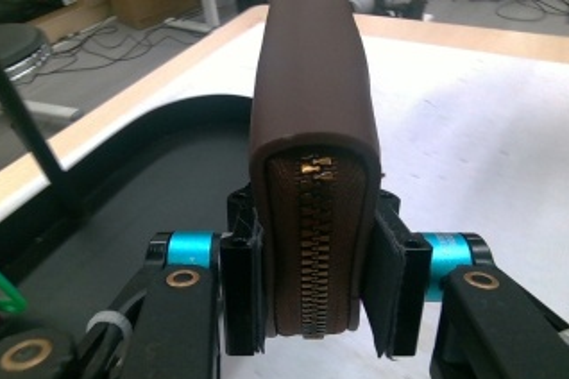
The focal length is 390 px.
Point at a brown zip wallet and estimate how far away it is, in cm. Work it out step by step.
Location: (314, 145)
Edge pixels: (251, 168), (380, 168)
Span in the image = 380 − 251 = 129 px
True span ≈ 2.5 cm
Depth = focal length × true span ÷ span in the image = 390 × 2.5 ÷ 129 = 7.6 cm
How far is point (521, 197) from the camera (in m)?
0.263
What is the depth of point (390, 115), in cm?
34.6
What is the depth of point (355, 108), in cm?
7.5
